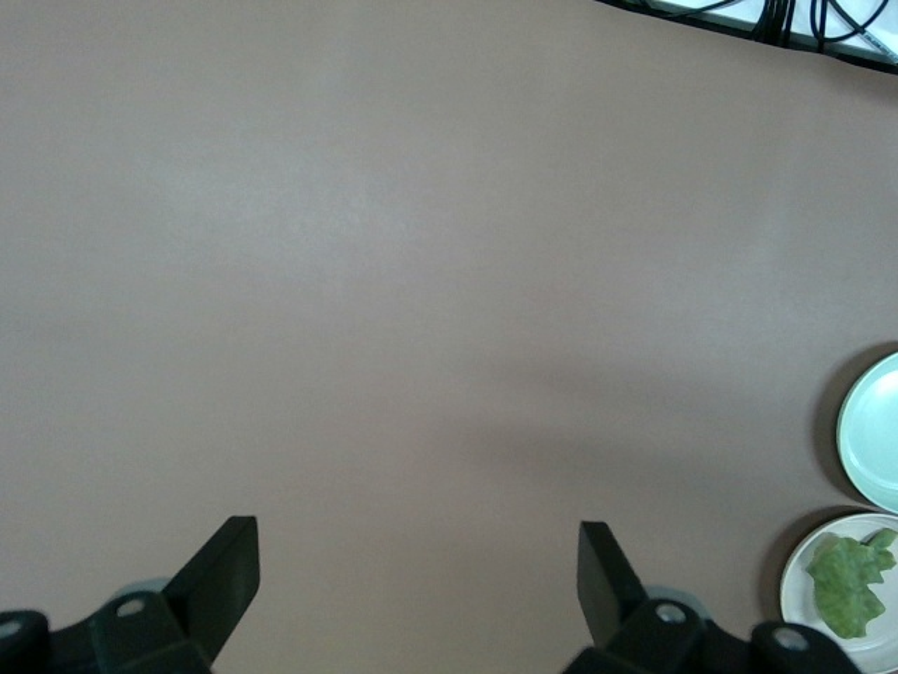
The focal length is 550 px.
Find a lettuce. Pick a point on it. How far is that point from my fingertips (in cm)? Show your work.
Where the fingertips would meet: pixel (419, 548), depth: about 16.4 cm
Lettuce: pixel (852, 584), depth: about 61.5 cm
Ahead = object depth - fingertip depth = 61.5 - 16.4 = 45.1 cm
Right of the fingertips: about 46.5 cm
Down from the fingertips: about 21.3 cm
Total distance = sqrt(ahead^2 + right^2 + down^2) = sqrt(45.1^2 + 46.5^2 + 21.3^2) = 68.2 cm
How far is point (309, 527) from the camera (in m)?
0.642
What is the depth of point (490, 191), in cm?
60.3
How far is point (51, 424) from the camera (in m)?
0.631
